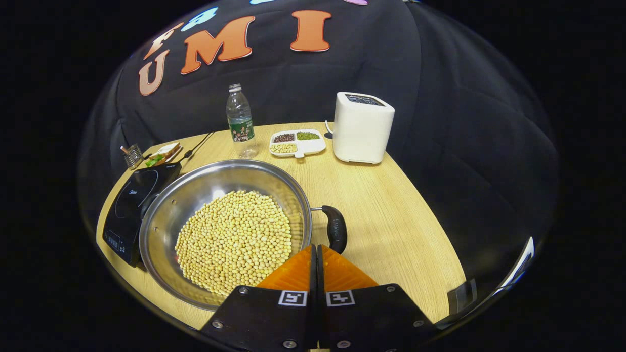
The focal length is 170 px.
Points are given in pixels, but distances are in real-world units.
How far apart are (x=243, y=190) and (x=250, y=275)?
17.1 centimetres

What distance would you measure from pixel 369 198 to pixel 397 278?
0.578ft

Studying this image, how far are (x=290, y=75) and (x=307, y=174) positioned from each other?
503mm

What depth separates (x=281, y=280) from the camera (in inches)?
3.17

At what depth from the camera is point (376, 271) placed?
0.571ft

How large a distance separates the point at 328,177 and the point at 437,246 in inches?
10.78

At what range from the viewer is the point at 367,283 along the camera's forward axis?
7.3cm

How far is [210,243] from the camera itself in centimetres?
19.5

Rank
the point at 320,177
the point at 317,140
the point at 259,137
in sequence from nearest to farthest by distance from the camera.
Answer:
the point at 320,177, the point at 317,140, the point at 259,137

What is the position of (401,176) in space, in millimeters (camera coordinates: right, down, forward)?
(212, 0, 348)

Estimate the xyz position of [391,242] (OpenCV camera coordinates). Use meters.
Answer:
(0.123, 0.118, 0.213)

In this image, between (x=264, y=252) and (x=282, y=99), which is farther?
(x=282, y=99)

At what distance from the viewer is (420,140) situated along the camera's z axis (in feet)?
2.157

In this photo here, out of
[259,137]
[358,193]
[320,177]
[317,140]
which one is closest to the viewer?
[358,193]

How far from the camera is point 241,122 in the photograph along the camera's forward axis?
337 mm

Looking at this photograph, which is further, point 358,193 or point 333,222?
point 358,193

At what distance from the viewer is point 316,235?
234mm

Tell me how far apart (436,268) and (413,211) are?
0.450 feet

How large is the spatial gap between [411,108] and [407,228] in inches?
28.39

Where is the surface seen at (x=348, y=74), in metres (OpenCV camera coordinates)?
(0.148, -0.490, 0.553)

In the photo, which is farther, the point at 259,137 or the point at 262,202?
the point at 259,137

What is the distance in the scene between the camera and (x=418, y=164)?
70.9cm

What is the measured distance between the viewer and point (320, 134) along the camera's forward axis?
49.2 cm
